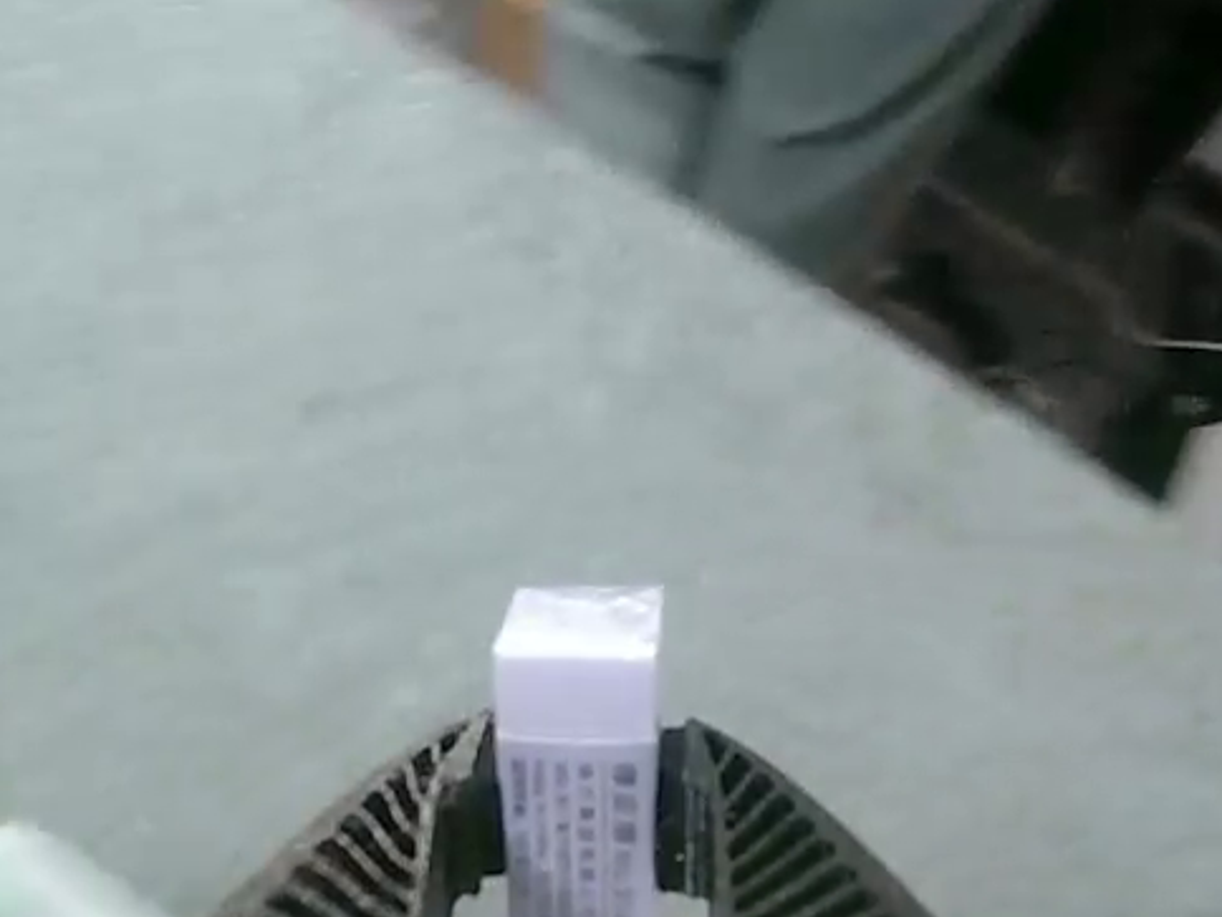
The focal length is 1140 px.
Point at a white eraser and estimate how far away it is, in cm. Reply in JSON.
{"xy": [576, 650], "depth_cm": 12.6}
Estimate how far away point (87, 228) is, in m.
0.426
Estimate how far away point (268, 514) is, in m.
0.395
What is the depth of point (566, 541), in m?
0.413
